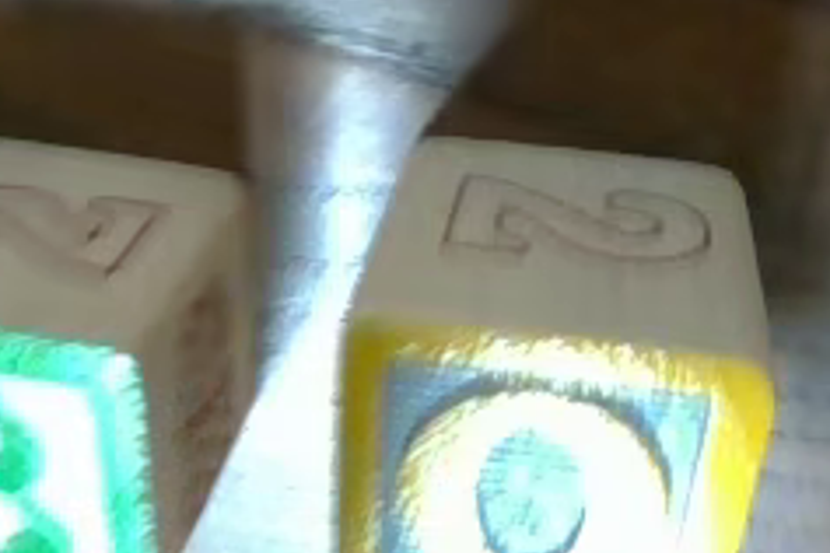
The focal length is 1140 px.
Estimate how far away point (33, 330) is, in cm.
8.2
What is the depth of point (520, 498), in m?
0.081
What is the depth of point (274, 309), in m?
0.114
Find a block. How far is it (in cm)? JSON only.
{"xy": [558, 341], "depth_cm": 7.6}
